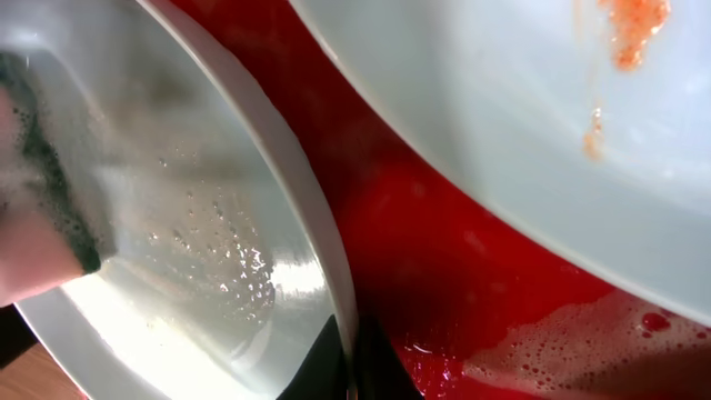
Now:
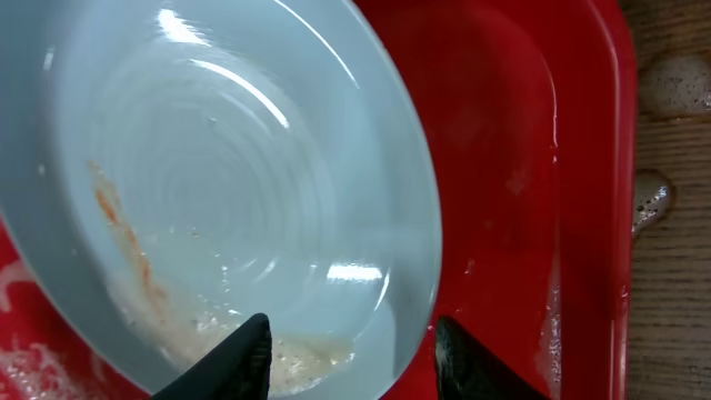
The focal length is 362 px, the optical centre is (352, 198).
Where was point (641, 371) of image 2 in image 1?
out of view
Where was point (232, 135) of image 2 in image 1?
out of view
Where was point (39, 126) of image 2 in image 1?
out of view
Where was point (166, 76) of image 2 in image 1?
out of view
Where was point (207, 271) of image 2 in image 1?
out of view
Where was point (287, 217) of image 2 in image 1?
out of view
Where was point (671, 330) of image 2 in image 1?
out of view
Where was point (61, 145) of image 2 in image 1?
out of view
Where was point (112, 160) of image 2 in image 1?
out of view
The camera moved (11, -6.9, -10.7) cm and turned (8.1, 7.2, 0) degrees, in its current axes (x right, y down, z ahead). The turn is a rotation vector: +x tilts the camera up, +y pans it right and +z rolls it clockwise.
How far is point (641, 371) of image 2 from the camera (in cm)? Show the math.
Same point in image 1: out of view, so can't triangulate
Depth by eye ≈ 10.9 cm
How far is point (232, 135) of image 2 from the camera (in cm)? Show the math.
Same point in image 1: out of view, so can't triangulate
Depth by eye ≈ 12.5 cm
